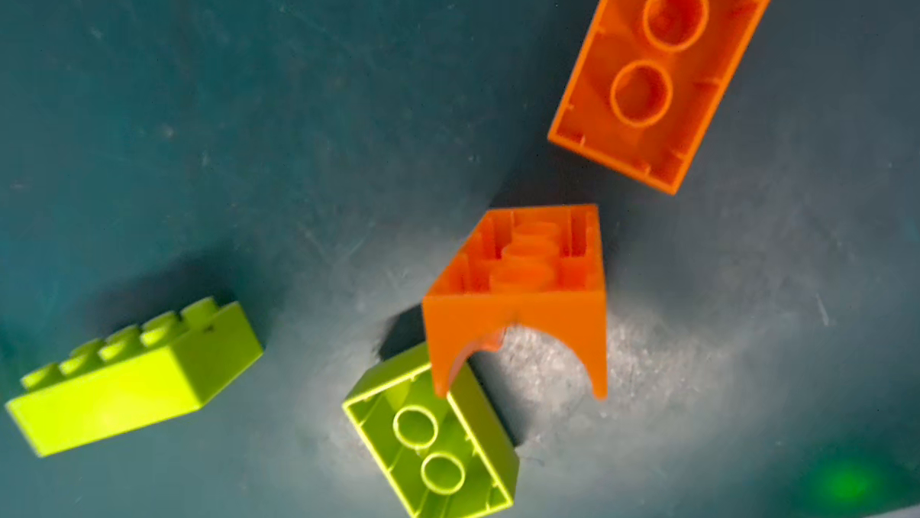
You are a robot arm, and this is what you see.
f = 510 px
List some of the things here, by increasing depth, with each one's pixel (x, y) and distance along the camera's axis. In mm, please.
orange arch toy block: [540, 269], 104 mm
lime green toy block: [171, 365], 142 mm

